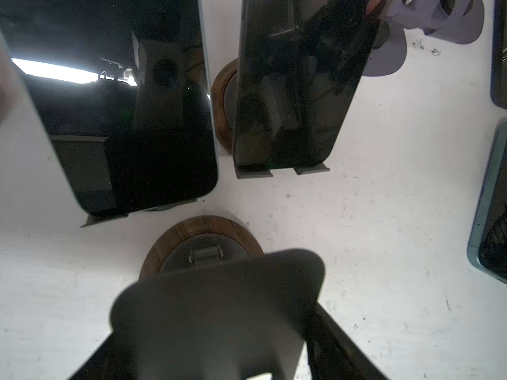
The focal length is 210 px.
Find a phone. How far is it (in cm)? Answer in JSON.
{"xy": [109, 61], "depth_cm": 8.3}
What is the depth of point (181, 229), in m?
0.15
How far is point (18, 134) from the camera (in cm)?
15.9
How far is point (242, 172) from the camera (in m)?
0.15
